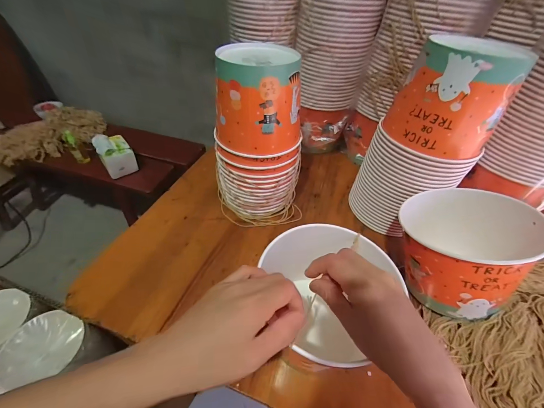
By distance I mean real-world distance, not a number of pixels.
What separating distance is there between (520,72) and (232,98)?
1.204 ft

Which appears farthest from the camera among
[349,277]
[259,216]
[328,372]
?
[259,216]

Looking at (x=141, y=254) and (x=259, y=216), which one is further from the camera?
(x=259, y=216)

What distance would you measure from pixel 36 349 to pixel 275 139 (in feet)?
2.323

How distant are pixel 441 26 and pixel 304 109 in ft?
0.942

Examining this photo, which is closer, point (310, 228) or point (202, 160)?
point (310, 228)

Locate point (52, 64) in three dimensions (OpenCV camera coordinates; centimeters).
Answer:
(-102.0, -65.1, 113.8)

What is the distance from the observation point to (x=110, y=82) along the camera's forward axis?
1.172m

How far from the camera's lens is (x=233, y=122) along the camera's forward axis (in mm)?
390

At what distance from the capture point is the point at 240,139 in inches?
15.80

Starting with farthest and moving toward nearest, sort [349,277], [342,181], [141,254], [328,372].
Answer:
1. [342,181]
2. [141,254]
3. [328,372]
4. [349,277]

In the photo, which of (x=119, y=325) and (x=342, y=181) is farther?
(x=342, y=181)

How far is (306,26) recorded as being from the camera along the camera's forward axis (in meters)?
0.494

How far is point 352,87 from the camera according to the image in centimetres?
56.0

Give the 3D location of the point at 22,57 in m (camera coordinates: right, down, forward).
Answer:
(-1.184, -0.695, 1.163)

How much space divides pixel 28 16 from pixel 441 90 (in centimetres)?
155.8

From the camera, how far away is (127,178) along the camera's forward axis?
2.924ft

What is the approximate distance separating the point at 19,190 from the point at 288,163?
147.4cm

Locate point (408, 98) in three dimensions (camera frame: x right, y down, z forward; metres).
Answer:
(0.205, -0.158, 0.366)

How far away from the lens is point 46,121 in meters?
0.960

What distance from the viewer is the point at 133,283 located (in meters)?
0.389

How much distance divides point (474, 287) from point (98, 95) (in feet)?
5.177

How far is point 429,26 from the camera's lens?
1.400ft
